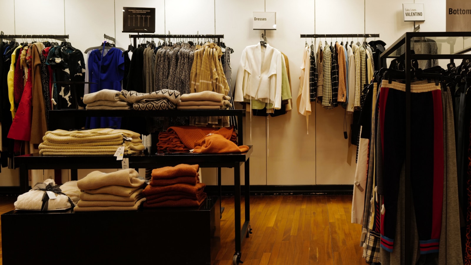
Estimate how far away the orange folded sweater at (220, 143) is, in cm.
225.0
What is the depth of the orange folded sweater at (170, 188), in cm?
199.3
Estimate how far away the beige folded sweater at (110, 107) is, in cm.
251.8
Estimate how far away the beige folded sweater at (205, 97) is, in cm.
252.1
